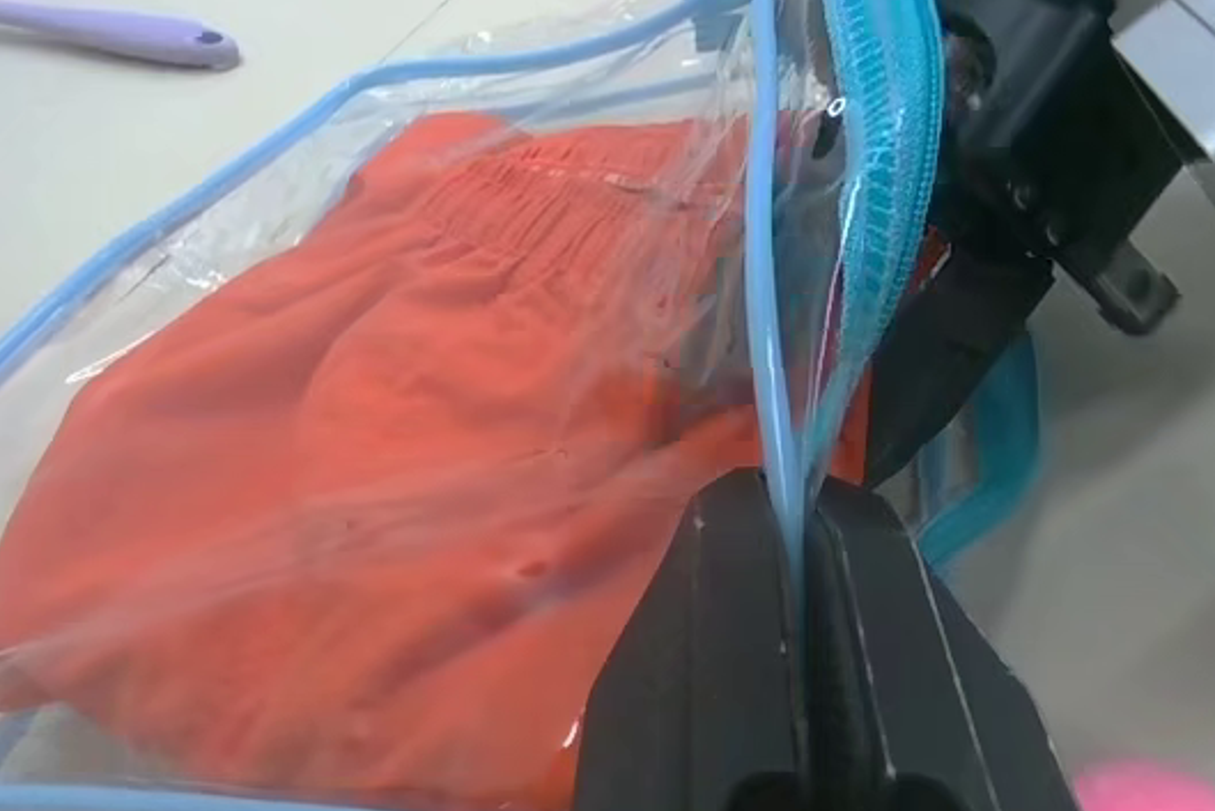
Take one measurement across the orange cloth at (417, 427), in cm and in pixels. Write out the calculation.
Real size: about 13.3 cm
Endpoints: (226, 784), (579, 129)
Size in pixels = sqrt((579 - 226)^2 + (784 - 129)^2) = 744 px
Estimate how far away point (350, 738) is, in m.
0.118
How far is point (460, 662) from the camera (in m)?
0.114
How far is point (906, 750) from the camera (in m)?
0.060
